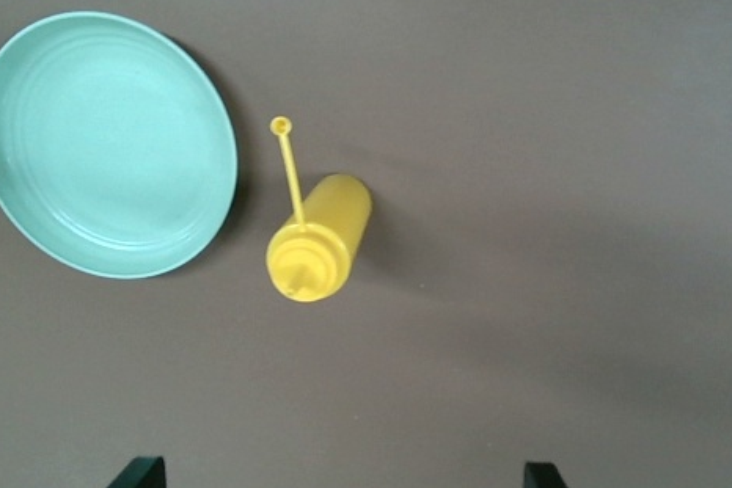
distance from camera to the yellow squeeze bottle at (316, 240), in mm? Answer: ~334 millimetres.
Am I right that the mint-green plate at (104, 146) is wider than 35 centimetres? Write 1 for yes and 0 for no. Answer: 0
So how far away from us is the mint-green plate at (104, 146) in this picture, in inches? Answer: ~18.5 inches.
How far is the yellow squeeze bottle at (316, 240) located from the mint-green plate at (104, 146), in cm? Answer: ~24.0 centimetres.
